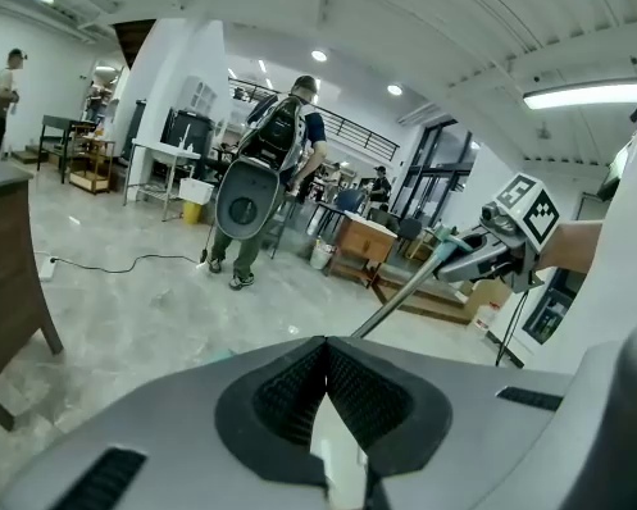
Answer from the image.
How far off is the spot at <291, 242> from whoever took this picture? No need to be exact. Spell it out.
Eight feet

Tell me the distance between the camera and the spot at <183, 221>. No need to be exact. Spell it out.
Seven feet

How far away does the spot at <322, 409> sit from the point where this was shot? No need to be exact. Spell it out.
Three feet

Which is nearer to us in this shot, the spot at <185, 85> or the spot at <214, 76>?
The spot at <185, 85>

Estimate the distance between the camera and the spot at <205, 331>. No need to be exact. Spell it out.
Three feet

How much distance separates the camera from the spot at <456, 323>? No need to be exact. Spell it out.
Eight feet

What distance is there between the spot at <214, 76> and the spot at <291, 242>? No need to be exact. Spell it out.
Fourteen feet

